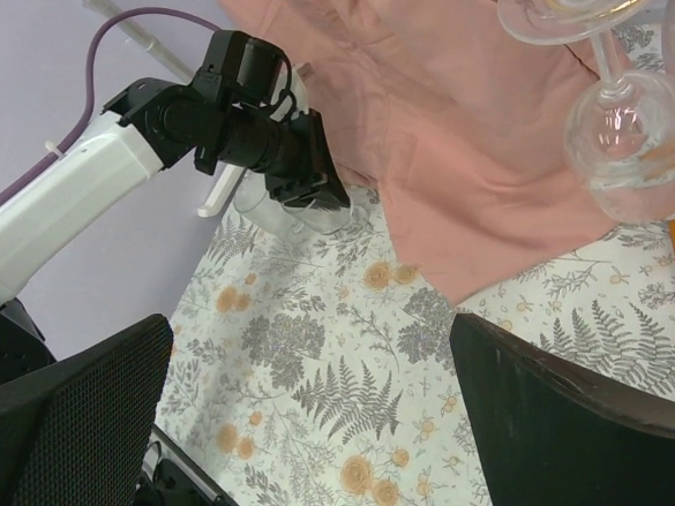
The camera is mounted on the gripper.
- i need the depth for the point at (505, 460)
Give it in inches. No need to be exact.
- roughly 4 inches
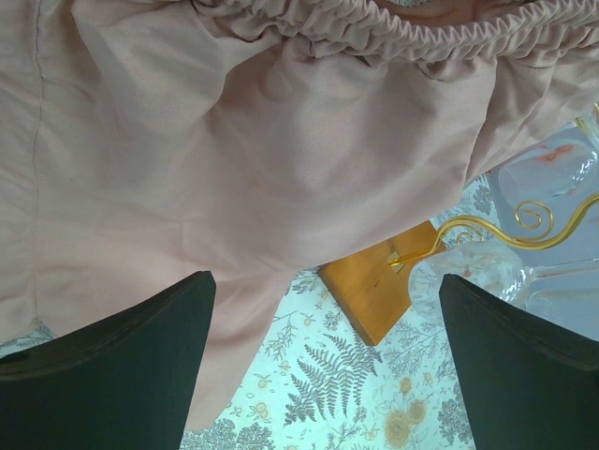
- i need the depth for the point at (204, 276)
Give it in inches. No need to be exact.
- roughly 6 inches
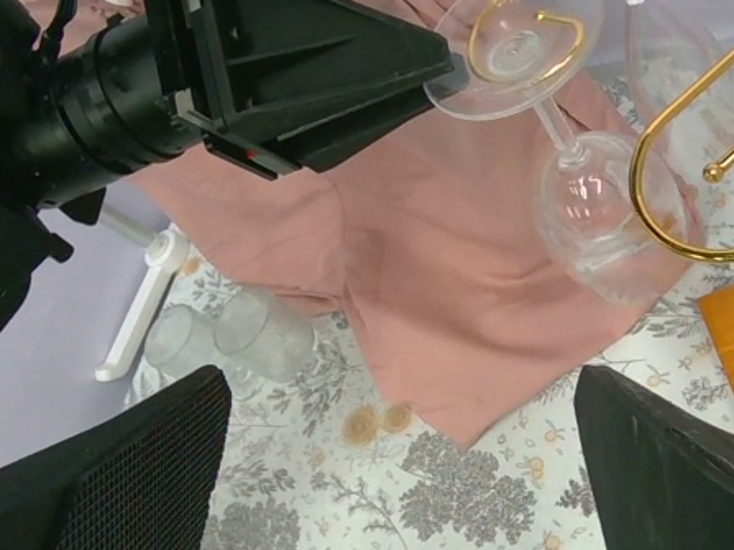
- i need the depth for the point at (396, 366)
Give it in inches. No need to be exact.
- roughly 23 inches
